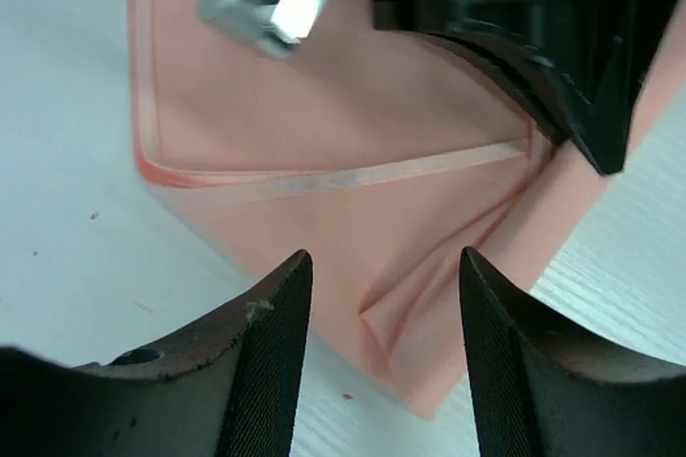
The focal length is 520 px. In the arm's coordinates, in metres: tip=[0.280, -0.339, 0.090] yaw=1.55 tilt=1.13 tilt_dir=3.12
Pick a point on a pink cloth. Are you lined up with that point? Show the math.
Pink cloth: at (367, 151)
Where the gripper would land if it went straight down: (382, 282)
Error right in the picture ≈ -0.007 m
Error up in the picture ≈ 0.060 m
Picture right, in the arm's axes = (cos(yaw), sin(yaw)) = (cos(1.55), sin(1.55)) = (0.021, 1.000)
Picture up, in the arm's axes = (-sin(yaw), cos(yaw)) = (-1.000, 0.021)
Move = error right × picture right + error up × picture up = -0.007 × (0.021, 1.000) + 0.060 × (-1.000, 0.021) = (-0.060, -0.006) m
Target = tip + move = (0.280, -0.339) + (-0.060, -0.006) = (0.220, -0.345) m
Length of the move = √((-0.060)² + (-0.006)²) = 0.060 m
Lined up (within 0.02 m)? 0.060 ≥ 0.02, so no
